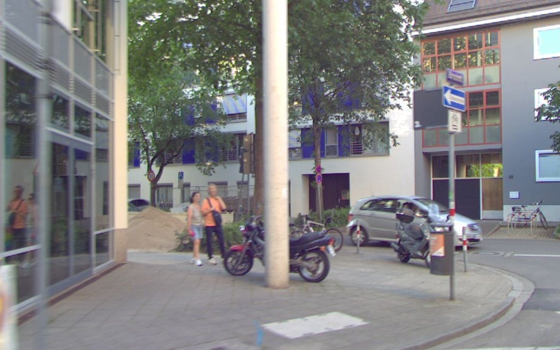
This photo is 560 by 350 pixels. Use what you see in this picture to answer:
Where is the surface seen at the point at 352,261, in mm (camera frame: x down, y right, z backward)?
(1947, 1686, -12289)

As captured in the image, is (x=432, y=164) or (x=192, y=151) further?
(x=192, y=151)

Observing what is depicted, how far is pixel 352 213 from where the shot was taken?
56.7 feet

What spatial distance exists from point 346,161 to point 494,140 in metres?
8.10

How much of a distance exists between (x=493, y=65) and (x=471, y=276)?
782 inches

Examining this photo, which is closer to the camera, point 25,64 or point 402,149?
point 25,64

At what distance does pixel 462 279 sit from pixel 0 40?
8.32 meters

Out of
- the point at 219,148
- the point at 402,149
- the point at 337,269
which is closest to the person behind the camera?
the point at 337,269

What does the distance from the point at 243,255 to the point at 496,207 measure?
890 inches

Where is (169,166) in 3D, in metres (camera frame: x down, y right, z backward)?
(-0.58, -7.91, -37.61)

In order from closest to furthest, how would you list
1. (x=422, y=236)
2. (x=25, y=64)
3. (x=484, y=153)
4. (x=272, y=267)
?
(x=25, y=64)
(x=272, y=267)
(x=422, y=236)
(x=484, y=153)

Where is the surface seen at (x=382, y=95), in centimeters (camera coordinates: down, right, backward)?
(-346, 467, -2409)

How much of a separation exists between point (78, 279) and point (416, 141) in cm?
2307

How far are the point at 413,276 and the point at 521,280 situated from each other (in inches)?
75.7

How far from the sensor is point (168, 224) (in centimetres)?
1675

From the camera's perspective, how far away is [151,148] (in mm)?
31691

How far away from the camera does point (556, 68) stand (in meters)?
25.6

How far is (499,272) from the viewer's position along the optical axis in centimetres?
1090

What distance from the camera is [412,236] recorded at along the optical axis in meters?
12.4

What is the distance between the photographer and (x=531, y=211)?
21108mm

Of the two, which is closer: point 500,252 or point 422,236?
point 422,236

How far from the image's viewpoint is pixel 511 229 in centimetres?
2234

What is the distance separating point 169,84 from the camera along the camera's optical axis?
25612 mm
